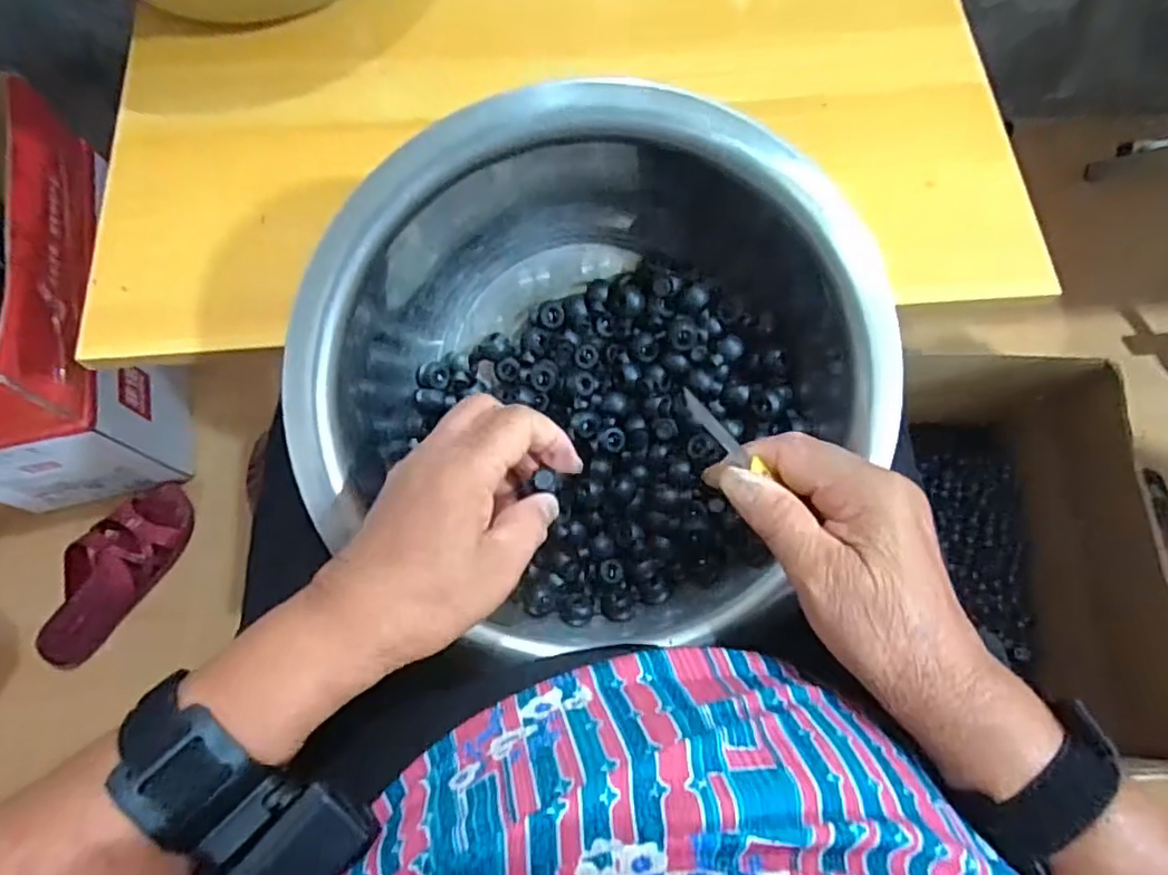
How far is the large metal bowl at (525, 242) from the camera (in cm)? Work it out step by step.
Endpoints: (280, 366), (902, 366)
Actual size ≈ 35.4 cm
Apparent size = 902 − 280 = 622 px
Focal length ≈ 670 px
Distance from the camera = focal length × actual size ÷ apparent size = 670 × 35.4 ÷ 622 = 38.1 cm
